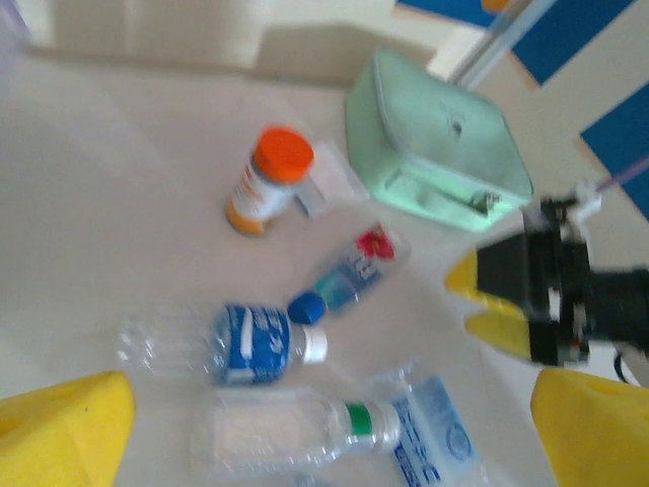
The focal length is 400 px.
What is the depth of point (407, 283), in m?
0.483
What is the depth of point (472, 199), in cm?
52.3
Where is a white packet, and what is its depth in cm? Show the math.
Location: (436, 454)
Opposite edges: (398, 444), (460, 421)
Apparent size = sqrt((460 - 398)^2 + (444 - 421)^2) = 66 px
True size ≈ 5.8 cm
Distance = focal length * true size / apparent size = 400 * 5.8 / 66 = 35.2 cm
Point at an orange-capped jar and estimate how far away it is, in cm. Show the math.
Location: (280, 162)
Opposite edges: (244, 170), (293, 194)
Apparent size = sqrt((293 - 244)^2 + (194 - 170)^2) = 55 px
True size ≈ 4.8 cm
Distance = focal length * true size / apparent size = 400 * 4.8 / 55 = 34.9 cm
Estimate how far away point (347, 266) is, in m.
0.387
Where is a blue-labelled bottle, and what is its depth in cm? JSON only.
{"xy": [233, 344], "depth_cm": 28.3}
